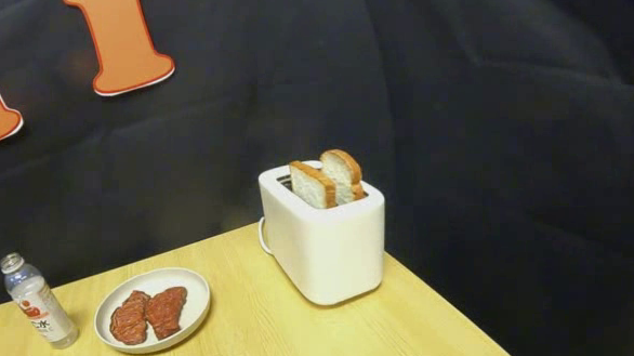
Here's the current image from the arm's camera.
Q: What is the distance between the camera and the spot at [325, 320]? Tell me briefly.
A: Roughly 17.4 in from the viewpoint.
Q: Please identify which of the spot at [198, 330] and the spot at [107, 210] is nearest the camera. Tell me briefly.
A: The nearer one is the spot at [198, 330].
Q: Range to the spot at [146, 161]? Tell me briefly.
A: About 25.7 in.
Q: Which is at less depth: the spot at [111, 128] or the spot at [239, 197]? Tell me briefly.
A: The spot at [111, 128], I think.
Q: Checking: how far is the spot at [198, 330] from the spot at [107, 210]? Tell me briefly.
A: I get 15.1 in.
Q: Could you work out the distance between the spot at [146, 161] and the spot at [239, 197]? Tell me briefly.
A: My estimate is 9.0 in.
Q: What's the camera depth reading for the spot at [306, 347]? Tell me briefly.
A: The camera is 15.5 in from the spot at [306, 347].
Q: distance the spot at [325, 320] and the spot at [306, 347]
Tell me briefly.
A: They're about 2.2 in apart.
